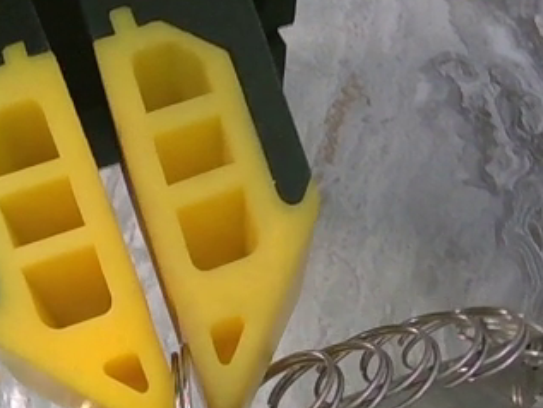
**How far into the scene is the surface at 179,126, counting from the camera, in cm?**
9.9

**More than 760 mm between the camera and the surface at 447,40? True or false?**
False

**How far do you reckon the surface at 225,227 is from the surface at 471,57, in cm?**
34.2

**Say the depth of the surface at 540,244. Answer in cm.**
32.9

